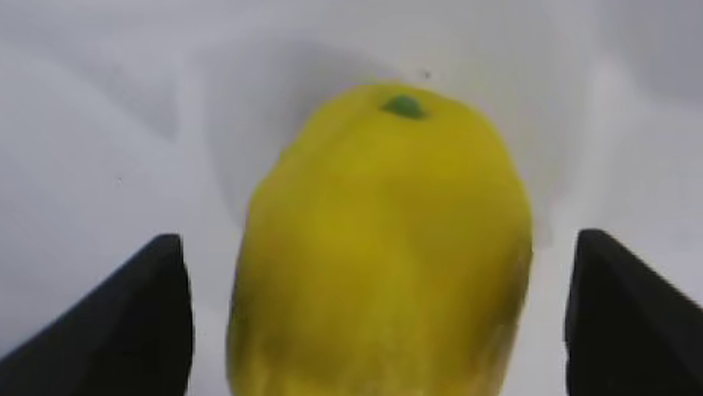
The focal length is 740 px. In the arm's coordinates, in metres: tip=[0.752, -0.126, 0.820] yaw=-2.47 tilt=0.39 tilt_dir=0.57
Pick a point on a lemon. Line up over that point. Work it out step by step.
Lemon: at (378, 308)
Where the gripper would land: (373, 283)
Gap right in the image ≈ 0.006 m
Gap up in the image ≈ 0.006 m, after correcting for the viewing angle (in raw pixels, the point is below the landing spot)
Image right, in the arm's axes = (cos(yaw), sin(yaw)) = (cos(-2.47), sin(-2.47)) = (-0.783, -0.622)
Image up, in the arm's axes = (-sin(yaw), cos(yaw)) = (0.622, -0.783)
Move = gap right * image right + gap up * image up = 0.006 * (-0.783, -0.622) + 0.006 * (0.622, -0.783) = (-0.001, -0.008) m
Target = tip + move = (0.752, -0.126) + (-0.001, -0.008) = (0.751, -0.134) m
Length of the move = sqrt((-0.001)^2 + (-0.008)^2) = 0.008 m
Already lined up (within 0.02 m)? 0.008 < 0.02, so yes
